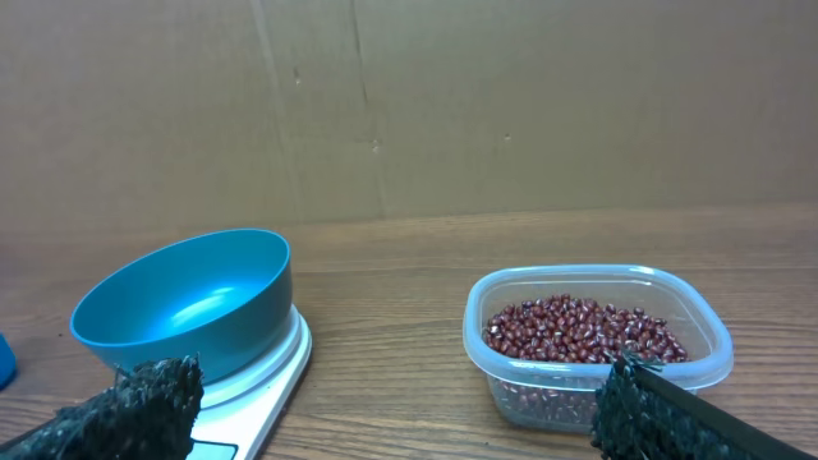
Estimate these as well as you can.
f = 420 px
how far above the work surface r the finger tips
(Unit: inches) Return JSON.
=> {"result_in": 7.4}
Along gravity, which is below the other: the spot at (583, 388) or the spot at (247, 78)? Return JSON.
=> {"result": "spot at (583, 388)"}
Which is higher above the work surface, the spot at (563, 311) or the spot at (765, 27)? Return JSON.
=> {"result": "spot at (765, 27)"}
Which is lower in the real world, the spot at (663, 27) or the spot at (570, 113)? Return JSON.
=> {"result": "spot at (570, 113)"}
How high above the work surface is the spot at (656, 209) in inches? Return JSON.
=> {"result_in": 0.0}
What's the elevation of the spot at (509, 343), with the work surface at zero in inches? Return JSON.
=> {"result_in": 1.9}
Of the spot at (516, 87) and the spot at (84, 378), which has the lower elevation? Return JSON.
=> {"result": "spot at (84, 378)"}
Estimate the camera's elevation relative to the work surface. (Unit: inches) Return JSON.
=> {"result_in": 10.2}
